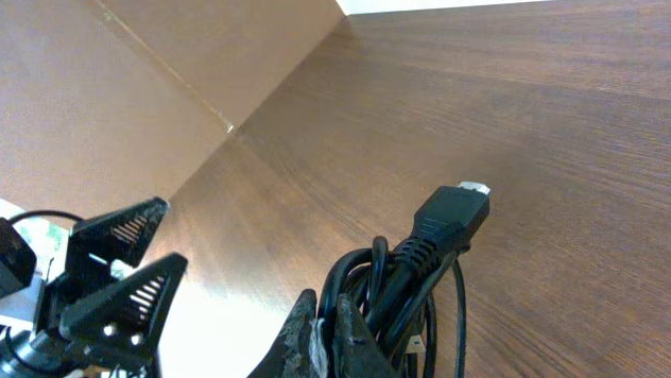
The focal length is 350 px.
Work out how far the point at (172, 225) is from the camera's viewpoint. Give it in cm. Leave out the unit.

73.2

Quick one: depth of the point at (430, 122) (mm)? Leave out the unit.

459

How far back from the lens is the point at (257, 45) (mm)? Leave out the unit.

777

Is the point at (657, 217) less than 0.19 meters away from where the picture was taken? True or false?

false

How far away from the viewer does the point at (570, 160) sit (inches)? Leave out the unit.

12.6

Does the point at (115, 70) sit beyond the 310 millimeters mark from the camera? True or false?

true

